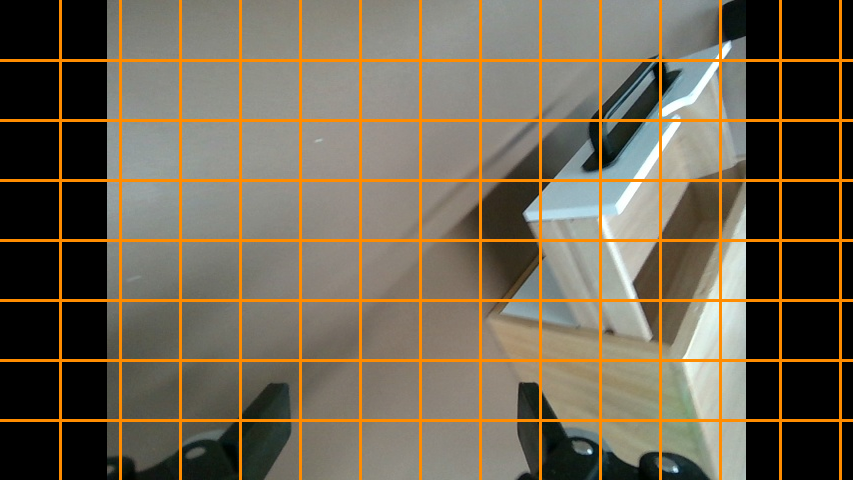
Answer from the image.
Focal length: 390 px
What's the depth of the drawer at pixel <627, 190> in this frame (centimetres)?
27.1
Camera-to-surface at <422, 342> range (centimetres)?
39.6
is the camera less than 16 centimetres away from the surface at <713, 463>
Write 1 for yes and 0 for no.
0
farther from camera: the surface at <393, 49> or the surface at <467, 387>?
surface at <467, 387>
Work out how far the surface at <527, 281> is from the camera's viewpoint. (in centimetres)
48.1
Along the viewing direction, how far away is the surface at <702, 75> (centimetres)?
36.7
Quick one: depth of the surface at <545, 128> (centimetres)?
52.5
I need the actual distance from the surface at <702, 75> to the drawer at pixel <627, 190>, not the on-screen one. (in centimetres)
19.8
